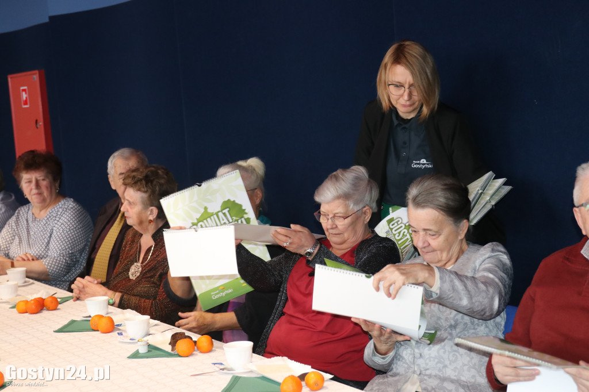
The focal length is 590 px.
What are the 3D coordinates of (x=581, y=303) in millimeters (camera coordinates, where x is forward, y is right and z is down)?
(1780, 867, 324)

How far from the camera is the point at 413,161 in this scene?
2871 mm

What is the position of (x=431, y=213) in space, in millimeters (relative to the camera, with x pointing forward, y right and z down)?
(2143, 498, 64)

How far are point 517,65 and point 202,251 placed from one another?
1.72 m

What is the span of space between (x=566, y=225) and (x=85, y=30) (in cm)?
487

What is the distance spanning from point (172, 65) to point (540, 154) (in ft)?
10.8

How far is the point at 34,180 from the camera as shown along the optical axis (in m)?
3.96

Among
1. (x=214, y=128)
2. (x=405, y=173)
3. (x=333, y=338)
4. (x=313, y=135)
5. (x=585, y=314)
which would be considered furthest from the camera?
(x=214, y=128)

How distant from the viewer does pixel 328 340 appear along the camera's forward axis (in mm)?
2361

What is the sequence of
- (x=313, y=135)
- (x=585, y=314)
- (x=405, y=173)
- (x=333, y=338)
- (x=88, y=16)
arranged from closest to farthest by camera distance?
(x=585, y=314)
(x=333, y=338)
(x=405, y=173)
(x=313, y=135)
(x=88, y=16)

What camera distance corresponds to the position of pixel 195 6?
15.4 feet

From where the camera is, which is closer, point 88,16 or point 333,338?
point 333,338

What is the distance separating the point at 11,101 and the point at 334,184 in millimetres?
5883

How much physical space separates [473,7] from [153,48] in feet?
10.3

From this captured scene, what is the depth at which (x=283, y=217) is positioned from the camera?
4.31m

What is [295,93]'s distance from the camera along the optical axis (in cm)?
406

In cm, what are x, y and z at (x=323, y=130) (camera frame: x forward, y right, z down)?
(391, 19, -43)

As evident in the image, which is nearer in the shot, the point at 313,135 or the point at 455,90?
the point at 455,90

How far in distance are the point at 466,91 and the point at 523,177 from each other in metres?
0.53

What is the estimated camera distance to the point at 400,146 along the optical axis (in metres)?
2.92

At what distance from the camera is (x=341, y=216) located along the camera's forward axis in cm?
251

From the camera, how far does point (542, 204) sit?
9.20 ft

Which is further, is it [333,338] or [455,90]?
[455,90]
